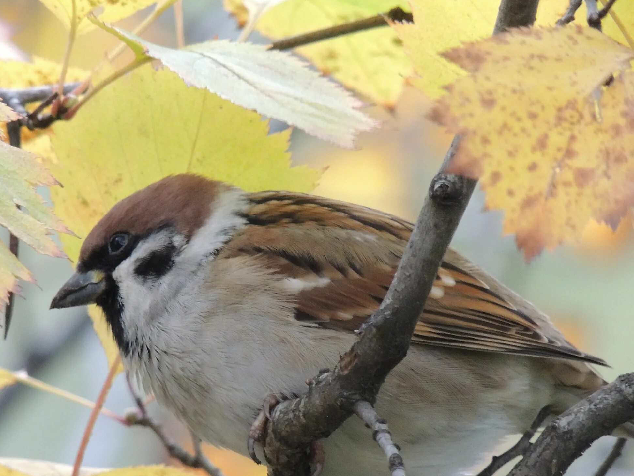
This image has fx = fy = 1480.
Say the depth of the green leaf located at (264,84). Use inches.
8.9 in
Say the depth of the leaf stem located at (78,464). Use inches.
10.6 in
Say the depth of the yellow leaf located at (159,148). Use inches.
10.6 in
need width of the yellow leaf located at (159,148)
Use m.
0.043 m
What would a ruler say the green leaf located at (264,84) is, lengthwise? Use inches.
1.7 in
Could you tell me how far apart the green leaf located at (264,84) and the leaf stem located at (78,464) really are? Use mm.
83 mm
